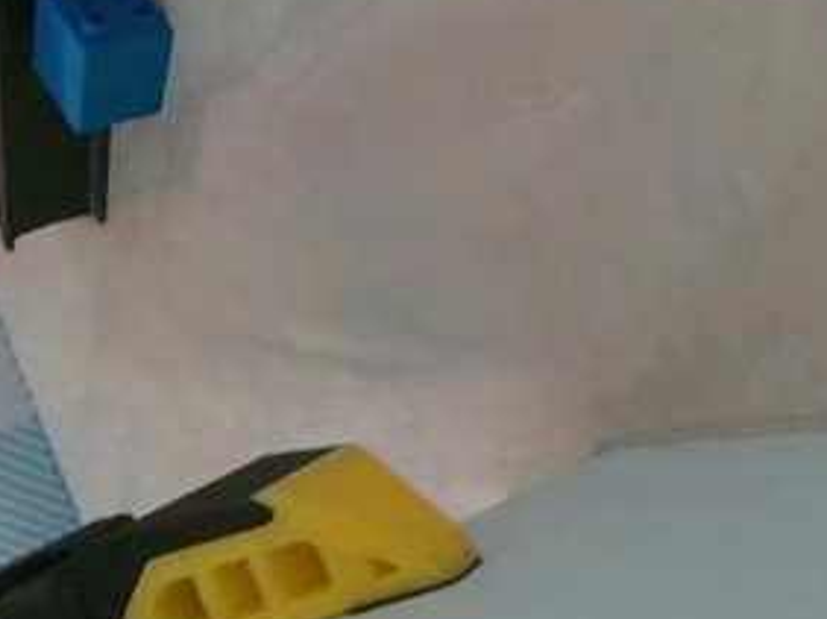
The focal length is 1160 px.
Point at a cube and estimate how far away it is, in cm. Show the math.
Pixel: (98, 51)
Endpoints: (33, 49), (171, 49)
Apparent span = 171 − 33 = 138 px
Real span ≈ 4.6 cm
Distance = focal length × real span ÷ apparent span = 1160 × 4.6 ÷ 138 = 38.7 cm
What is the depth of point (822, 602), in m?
0.14
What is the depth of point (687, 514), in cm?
20.5
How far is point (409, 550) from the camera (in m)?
0.21
